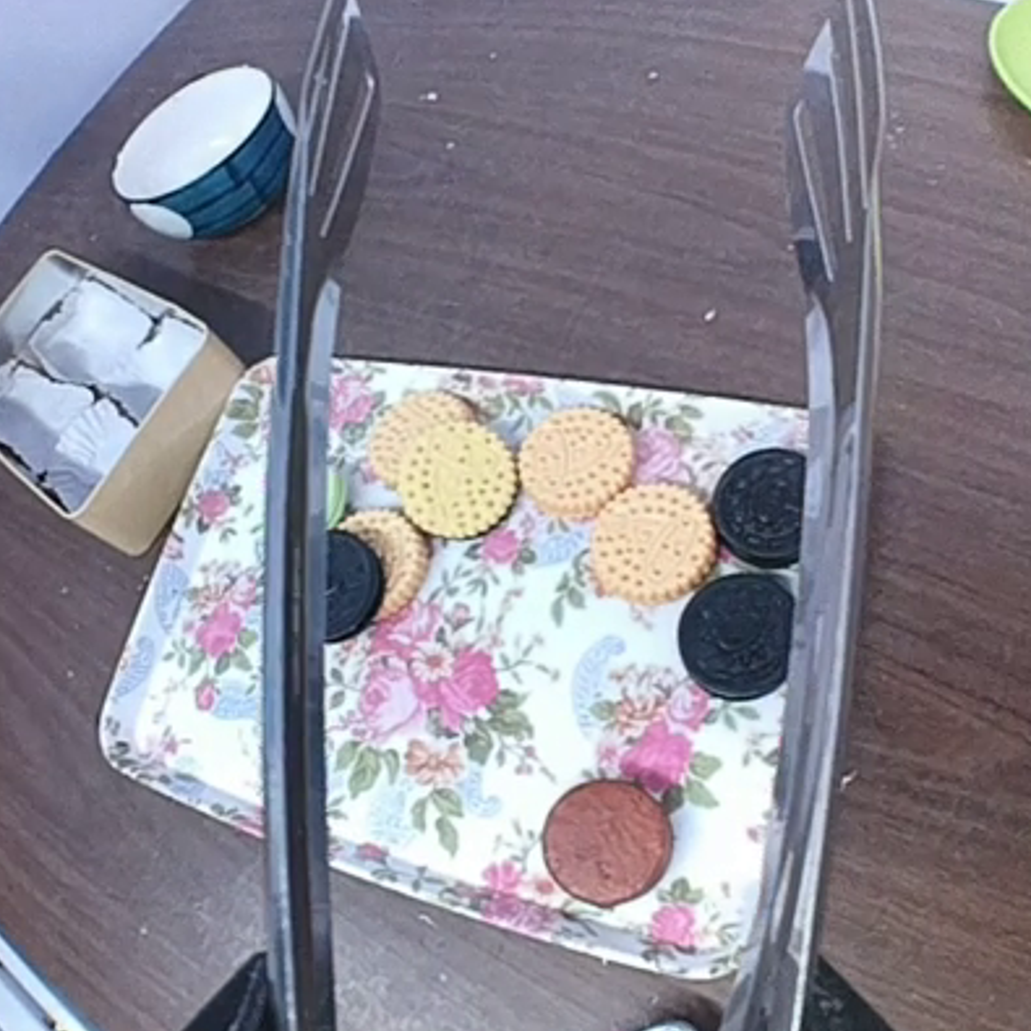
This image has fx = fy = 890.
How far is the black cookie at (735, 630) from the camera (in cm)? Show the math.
True span ≈ 4.4 cm
Edge pixels: (728, 698), (741, 576)
Span in pixels = √((741 - 728)² + (698 - 576)²) = 123 px
Depth = focal length · true span / span in pixels = 890 · 4.4 / 123 = 31.8 cm
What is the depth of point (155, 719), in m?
0.376
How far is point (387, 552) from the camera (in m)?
0.361
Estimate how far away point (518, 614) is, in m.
0.345
